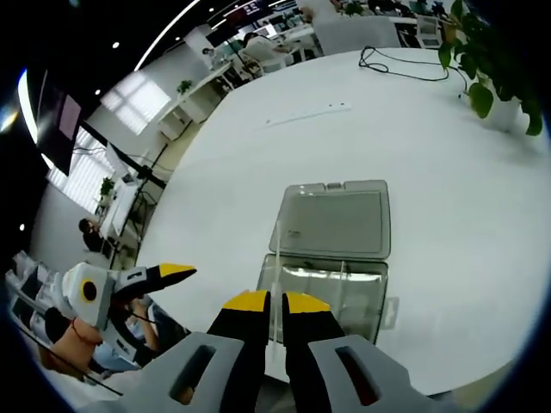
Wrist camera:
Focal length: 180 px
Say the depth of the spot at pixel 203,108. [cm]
317.1 centimeters.

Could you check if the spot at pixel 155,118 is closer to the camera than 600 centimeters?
Yep.

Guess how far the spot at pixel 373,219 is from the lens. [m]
0.216 meters.

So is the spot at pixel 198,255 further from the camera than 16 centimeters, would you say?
Yep.

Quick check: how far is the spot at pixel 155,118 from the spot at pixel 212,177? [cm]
510.0 centimeters.

